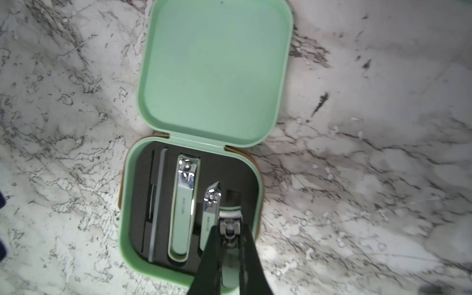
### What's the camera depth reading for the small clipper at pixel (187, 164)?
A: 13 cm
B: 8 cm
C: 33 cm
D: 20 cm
A

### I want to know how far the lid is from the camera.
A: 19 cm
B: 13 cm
B

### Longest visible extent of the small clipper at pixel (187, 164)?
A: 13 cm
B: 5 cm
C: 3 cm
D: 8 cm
D

